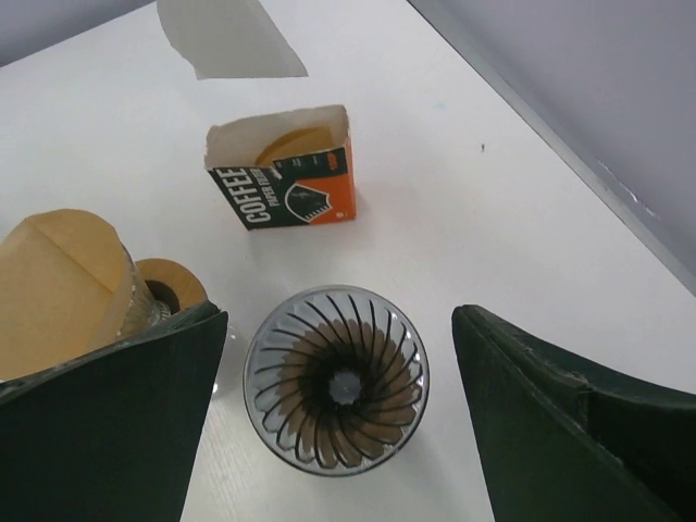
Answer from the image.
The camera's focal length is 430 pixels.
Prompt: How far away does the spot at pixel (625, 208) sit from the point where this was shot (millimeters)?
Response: 495 mm

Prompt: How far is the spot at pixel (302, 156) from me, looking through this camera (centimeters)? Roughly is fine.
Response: 39 cm

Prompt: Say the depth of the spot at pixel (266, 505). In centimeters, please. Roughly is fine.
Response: 40 cm

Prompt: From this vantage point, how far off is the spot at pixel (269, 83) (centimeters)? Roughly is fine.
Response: 61 cm

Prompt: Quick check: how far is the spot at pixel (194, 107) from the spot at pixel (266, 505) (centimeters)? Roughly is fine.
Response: 51 cm

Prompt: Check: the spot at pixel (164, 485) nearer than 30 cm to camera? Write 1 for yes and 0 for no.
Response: 1

